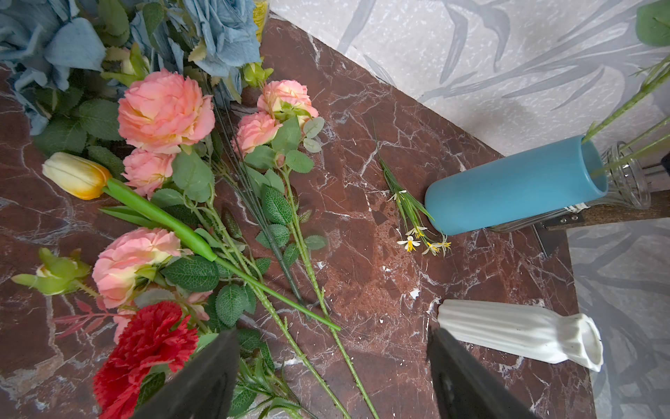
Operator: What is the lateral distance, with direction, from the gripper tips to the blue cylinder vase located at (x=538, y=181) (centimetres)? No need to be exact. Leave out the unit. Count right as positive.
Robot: 25
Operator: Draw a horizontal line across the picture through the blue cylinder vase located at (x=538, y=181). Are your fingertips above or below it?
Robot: Below
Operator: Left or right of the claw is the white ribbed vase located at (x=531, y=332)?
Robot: right
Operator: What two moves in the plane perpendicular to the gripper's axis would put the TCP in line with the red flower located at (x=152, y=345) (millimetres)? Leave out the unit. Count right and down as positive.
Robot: (-125, 64)
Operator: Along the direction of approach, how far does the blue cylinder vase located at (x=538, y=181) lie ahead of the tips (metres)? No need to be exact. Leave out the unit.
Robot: 0.21
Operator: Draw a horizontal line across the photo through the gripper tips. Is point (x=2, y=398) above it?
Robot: No
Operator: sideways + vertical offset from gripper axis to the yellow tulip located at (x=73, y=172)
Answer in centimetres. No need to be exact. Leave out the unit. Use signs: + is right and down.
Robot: (-23, -2)
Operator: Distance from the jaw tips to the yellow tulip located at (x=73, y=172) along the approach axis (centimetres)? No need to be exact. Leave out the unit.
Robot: 13
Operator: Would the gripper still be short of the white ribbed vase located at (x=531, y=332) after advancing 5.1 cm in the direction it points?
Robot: Yes
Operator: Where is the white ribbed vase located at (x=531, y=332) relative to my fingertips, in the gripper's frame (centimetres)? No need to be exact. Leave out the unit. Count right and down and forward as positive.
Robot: (24, 16, 12)
